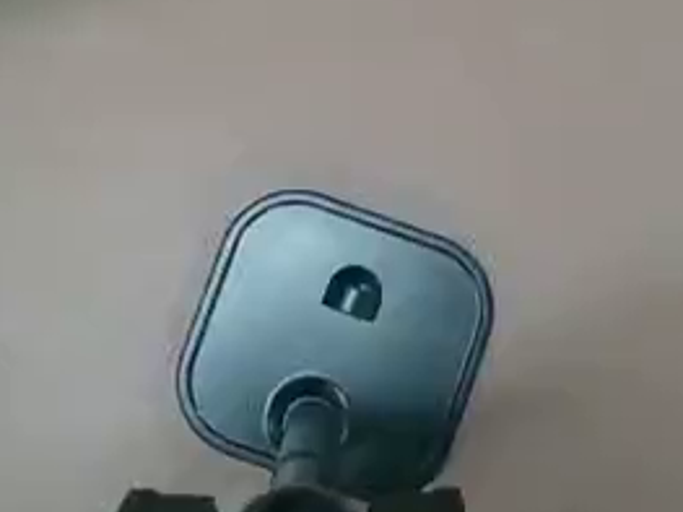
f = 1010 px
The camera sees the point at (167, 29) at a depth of 47.1 cm.
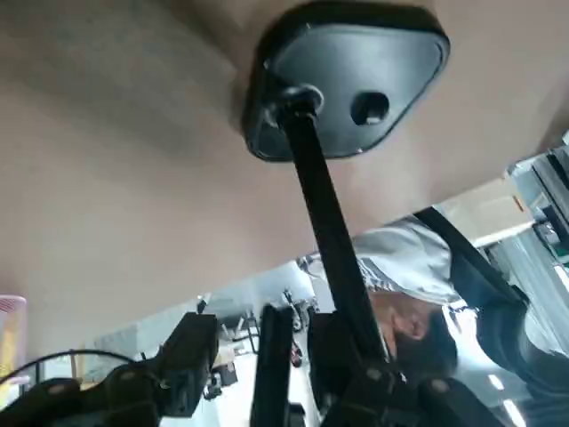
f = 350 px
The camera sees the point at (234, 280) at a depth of 66.8 cm.
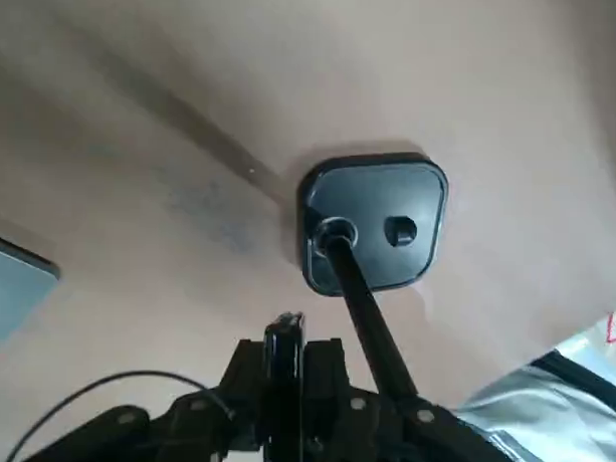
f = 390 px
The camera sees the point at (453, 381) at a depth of 53.8 cm.
